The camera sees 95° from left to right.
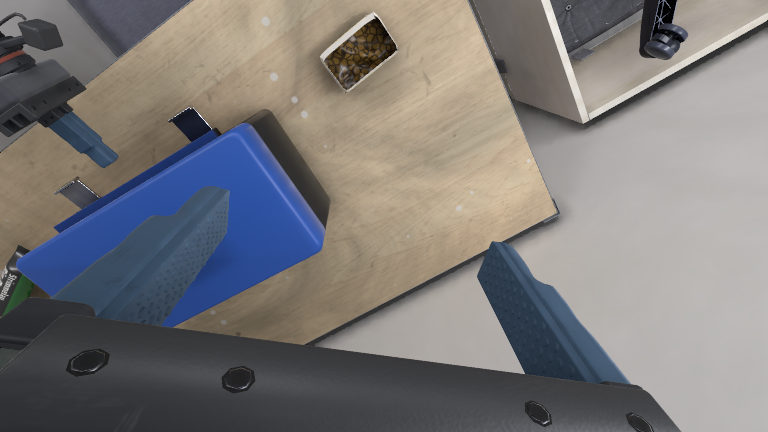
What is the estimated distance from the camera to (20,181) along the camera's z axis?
2.082 ft

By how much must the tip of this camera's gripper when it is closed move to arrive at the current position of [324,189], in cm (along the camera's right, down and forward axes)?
(-10.5, -5.9, 52.3)

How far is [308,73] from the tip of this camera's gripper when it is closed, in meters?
0.511

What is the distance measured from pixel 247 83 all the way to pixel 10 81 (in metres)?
0.279

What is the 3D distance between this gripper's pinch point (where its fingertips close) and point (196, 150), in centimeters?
43.2

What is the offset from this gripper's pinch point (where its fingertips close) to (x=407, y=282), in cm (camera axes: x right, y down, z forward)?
(6.1, 13.8, 62.9)

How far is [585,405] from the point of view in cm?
6.6

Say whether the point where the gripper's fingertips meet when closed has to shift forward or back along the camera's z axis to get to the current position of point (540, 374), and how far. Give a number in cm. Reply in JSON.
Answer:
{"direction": "back", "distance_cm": 4.4}

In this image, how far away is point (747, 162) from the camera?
60.0 centimetres

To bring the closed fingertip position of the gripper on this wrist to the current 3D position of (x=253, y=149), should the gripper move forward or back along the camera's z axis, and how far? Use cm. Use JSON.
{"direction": "forward", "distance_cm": 30.9}

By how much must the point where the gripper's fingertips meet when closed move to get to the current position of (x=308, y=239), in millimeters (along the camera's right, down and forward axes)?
(-101, 25, 365)

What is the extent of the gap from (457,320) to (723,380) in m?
0.366

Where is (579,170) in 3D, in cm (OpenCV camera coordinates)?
(45.9, -10.7, 83.3)

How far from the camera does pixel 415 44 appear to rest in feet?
1.891

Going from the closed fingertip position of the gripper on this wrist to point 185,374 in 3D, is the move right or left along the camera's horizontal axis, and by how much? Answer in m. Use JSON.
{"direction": "left", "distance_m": 0.021}

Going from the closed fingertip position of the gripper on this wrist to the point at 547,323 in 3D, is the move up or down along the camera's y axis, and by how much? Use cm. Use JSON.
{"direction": "down", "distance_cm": 2.5}

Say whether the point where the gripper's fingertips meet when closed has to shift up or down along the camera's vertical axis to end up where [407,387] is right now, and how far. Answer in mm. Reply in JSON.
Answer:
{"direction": "down", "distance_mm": 20}

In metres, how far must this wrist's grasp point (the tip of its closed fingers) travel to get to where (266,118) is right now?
0.476

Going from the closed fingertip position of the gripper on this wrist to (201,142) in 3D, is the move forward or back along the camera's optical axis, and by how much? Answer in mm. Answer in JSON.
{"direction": "forward", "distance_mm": 343}
